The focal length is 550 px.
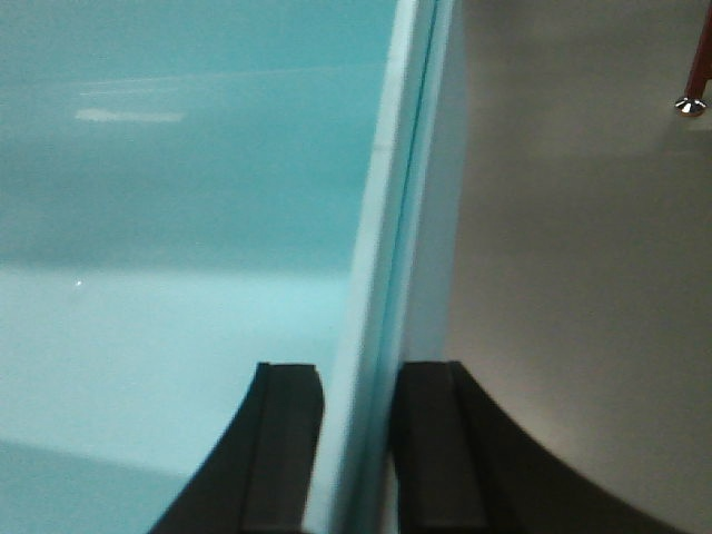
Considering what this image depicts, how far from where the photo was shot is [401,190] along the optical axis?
131 mm

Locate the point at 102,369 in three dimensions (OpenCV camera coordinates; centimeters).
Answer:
(-10.1, 4.9, 22.3)

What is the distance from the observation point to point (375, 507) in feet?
0.356

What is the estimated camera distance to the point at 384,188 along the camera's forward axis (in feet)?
0.406

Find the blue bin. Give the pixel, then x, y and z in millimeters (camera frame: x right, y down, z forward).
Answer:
(168, 223), at (-78, -11, 232)

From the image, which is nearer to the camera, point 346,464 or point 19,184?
point 346,464

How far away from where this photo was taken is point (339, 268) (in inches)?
8.71

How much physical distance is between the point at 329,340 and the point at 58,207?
14.2 centimetres

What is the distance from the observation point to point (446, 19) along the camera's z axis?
165mm

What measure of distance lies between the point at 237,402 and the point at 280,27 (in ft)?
0.490

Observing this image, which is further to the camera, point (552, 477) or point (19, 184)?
point (19, 184)

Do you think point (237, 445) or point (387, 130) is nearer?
point (237, 445)

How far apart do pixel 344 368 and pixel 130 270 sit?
0.157 m

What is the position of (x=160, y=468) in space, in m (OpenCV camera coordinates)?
(-0.076, 0.087, 0.218)

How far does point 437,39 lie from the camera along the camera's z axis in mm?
158

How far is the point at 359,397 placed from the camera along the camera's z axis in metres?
0.102

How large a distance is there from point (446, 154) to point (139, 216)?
0.135 metres

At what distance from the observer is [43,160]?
0.861ft
